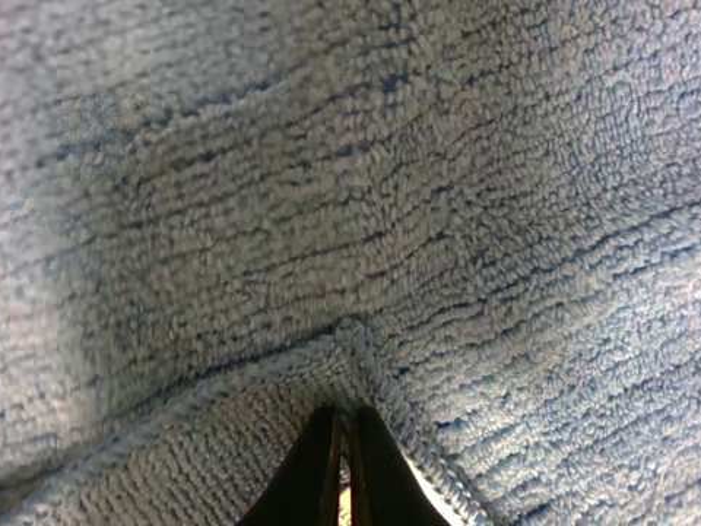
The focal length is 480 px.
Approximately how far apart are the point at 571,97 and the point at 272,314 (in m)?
0.071

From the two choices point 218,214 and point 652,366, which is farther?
point 652,366

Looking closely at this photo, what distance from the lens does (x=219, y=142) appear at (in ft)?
0.269

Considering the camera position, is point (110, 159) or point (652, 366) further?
point (652, 366)

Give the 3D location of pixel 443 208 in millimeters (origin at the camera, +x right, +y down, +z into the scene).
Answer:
(18, -10, 91)

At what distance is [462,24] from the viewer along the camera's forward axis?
85 mm

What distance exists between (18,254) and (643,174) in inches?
4.69

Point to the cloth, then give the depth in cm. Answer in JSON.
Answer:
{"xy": [456, 219], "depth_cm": 9.2}

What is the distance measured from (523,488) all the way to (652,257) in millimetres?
57

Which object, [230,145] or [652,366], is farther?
[652,366]

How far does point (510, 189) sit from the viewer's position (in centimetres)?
9.3

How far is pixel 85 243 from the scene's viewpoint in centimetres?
8.1

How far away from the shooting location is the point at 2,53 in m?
0.074

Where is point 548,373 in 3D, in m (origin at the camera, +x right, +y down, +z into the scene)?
(0.042, 0.023, 0.101)

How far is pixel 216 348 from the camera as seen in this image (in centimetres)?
8.9

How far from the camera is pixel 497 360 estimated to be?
99 mm

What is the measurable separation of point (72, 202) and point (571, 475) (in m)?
0.117

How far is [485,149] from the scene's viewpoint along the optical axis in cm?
9.0
